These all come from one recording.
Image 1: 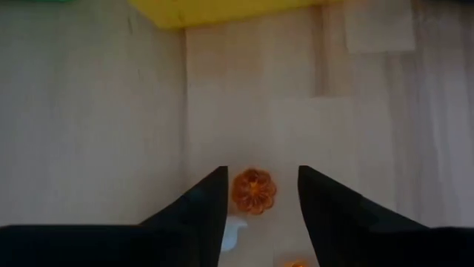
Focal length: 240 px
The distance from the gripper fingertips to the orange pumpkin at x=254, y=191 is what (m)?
That's about 0.020 m.
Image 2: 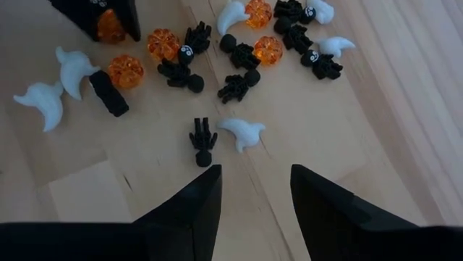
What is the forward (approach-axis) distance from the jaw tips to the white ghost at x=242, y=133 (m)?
0.064 m along the approach axis.
